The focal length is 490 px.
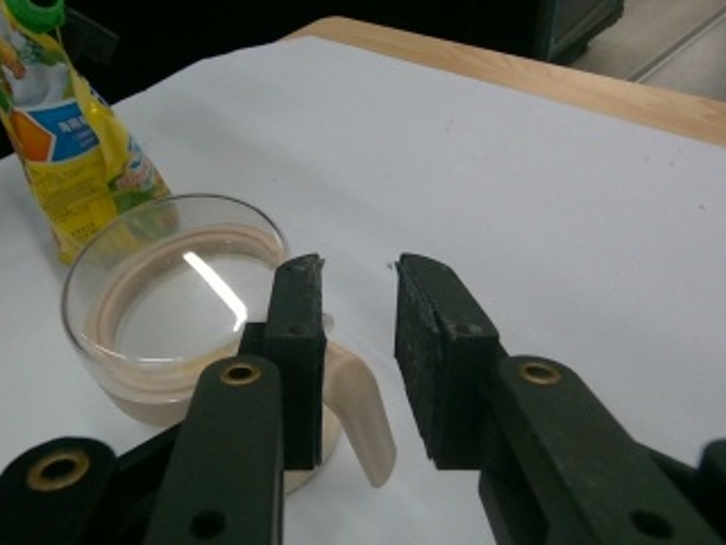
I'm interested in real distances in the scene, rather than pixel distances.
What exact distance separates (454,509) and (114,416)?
0.566 feet

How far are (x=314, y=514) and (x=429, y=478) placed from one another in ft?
0.166

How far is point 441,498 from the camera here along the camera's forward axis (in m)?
0.203

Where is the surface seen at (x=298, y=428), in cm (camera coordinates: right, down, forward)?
(-1.1, 2.6, 8.1)

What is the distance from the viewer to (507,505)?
0.070m

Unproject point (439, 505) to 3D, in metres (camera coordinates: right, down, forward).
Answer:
(0.030, 0.093, 0.201)

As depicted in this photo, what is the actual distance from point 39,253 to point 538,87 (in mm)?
430

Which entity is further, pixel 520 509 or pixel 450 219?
pixel 450 219

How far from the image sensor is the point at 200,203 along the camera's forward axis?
19.7 cm

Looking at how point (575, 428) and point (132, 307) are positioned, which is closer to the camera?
point (575, 428)

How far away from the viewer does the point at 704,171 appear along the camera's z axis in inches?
12.45

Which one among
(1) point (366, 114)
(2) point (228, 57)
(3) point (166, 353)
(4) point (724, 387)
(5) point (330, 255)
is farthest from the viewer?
(2) point (228, 57)

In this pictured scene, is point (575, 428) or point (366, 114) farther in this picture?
point (366, 114)

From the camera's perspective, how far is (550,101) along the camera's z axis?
39.7cm

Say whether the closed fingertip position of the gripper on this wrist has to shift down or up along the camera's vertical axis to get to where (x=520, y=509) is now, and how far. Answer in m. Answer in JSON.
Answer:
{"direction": "down", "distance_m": 0.025}

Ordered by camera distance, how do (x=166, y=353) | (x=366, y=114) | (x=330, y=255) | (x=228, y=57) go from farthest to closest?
(x=228, y=57), (x=366, y=114), (x=330, y=255), (x=166, y=353)

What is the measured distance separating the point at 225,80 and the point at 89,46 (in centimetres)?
18.3

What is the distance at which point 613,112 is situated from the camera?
408 millimetres

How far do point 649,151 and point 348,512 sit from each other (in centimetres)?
29.5

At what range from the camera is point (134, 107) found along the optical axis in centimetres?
49.3

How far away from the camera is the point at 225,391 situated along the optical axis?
6.7 centimetres

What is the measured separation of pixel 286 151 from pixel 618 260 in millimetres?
250

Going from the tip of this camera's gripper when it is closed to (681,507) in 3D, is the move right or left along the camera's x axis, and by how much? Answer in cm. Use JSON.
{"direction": "right", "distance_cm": 3.2}

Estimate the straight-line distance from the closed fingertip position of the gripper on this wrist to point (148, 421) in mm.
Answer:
90

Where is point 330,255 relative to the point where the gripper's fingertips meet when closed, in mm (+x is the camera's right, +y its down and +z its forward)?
(-20, -17, 195)

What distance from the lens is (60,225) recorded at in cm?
27.7

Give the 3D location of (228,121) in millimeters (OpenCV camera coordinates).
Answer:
(-126, -140, 448)
